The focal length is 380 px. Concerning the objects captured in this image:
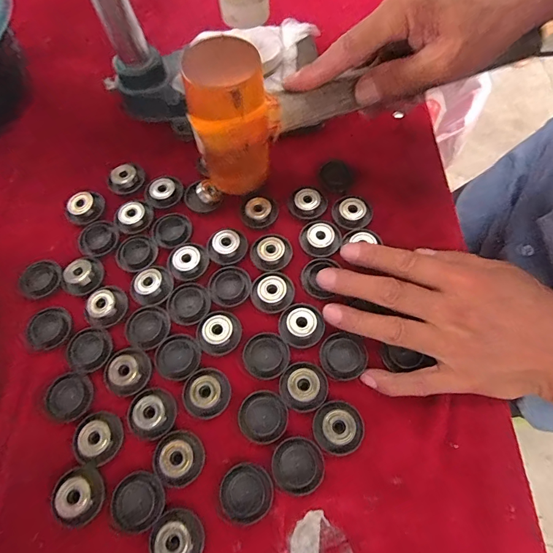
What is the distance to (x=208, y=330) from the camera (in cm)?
27.7

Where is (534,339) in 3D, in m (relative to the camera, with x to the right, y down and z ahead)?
(0.164, 0.040, 0.241)

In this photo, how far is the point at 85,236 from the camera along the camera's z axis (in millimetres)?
321

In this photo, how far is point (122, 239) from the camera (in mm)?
314

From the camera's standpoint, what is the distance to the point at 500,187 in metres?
0.449

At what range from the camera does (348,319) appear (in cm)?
26.7

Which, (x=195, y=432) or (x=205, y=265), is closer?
(x=195, y=432)

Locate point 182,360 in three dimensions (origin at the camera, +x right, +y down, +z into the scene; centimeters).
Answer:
(-6.9, 6.1, 27.6)

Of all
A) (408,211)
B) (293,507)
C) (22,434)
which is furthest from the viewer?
(408,211)

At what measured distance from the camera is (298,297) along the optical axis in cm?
29.2

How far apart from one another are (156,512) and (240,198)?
0.235 meters

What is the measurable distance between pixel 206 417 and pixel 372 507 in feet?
0.395

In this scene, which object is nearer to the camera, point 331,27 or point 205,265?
point 205,265

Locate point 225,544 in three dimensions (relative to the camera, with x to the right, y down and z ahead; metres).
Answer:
(-0.031, 0.164, 0.232)

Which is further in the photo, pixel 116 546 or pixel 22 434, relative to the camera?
pixel 22 434

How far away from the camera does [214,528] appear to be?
234mm

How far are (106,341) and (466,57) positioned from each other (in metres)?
0.318

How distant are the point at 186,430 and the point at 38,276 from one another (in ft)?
0.584

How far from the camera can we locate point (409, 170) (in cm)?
33.4

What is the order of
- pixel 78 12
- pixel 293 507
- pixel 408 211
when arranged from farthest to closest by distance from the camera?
pixel 78 12 → pixel 408 211 → pixel 293 507

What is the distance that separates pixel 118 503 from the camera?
23.8cm

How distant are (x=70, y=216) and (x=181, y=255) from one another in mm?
110

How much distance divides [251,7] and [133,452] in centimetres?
34.0
